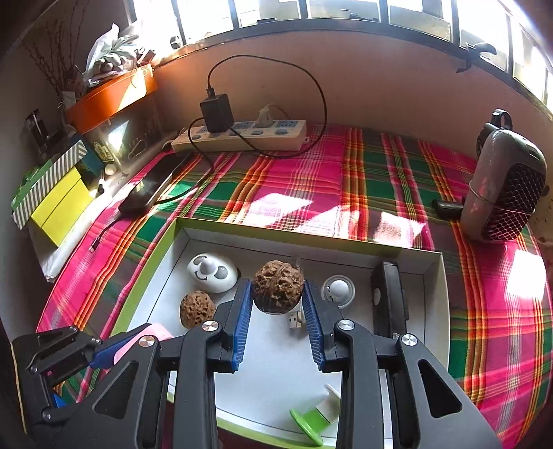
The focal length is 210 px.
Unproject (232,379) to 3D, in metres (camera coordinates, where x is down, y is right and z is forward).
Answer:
(0.109, -0.031, 0.127)

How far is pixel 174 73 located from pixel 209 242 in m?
0.450

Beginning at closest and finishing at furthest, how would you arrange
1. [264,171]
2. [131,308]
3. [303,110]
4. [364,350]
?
[364,350]
[131,308]
[264,171]
[303,110]

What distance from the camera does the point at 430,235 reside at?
0.602 feet

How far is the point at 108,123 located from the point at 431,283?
0.584 metres

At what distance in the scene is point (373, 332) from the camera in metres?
0.134

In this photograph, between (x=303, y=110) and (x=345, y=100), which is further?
(x=303, y=110)

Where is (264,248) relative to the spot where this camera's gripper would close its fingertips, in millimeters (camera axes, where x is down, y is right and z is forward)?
(-22, -11, 60)

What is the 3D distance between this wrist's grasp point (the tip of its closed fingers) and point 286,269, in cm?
2.3

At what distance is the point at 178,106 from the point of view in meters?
0.429

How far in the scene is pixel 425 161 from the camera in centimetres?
27.0

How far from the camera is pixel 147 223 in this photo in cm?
25.0

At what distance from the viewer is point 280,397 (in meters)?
0.115

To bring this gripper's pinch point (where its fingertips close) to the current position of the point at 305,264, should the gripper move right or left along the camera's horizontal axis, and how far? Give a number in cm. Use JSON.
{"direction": "right", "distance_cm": 2.5}

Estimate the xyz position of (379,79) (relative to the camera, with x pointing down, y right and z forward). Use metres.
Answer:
(-0.266, 0.183, 0.268)

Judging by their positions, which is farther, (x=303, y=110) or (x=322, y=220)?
(x=303, y=110)

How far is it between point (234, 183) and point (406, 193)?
0.730ft

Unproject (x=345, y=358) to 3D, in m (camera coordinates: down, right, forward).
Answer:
(0.046, 0.026, 0.064)

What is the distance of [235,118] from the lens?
0.422 m

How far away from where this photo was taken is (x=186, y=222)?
194 mm

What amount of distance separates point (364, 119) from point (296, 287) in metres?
0.372

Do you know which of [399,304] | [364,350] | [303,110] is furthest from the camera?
[303,110]

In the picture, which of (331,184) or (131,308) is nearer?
(131,308)

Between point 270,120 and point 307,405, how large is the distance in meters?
0.384

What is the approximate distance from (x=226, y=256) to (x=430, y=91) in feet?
1.382

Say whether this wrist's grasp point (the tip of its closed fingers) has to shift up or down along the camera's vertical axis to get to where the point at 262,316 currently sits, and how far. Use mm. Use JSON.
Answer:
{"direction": "down", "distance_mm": 30}

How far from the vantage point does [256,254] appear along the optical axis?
7.64 inches
